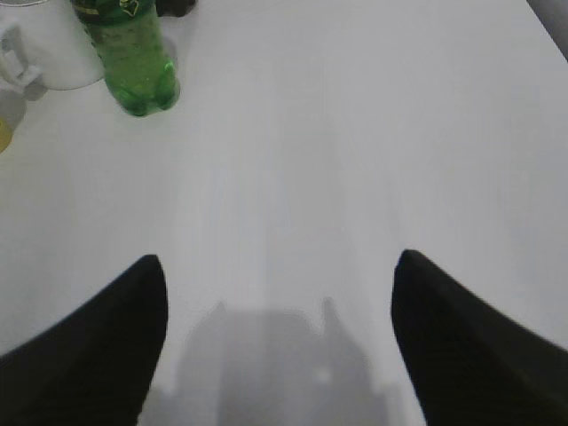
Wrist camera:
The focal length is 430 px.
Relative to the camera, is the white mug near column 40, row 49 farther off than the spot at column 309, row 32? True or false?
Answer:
False
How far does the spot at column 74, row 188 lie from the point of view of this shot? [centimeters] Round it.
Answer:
35 cm
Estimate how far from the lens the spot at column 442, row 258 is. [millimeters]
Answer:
306 mm
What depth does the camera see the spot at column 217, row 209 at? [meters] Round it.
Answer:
0.33 m
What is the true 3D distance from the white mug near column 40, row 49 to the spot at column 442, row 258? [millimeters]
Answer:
353 mm
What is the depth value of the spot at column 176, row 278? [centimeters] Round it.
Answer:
30 cm
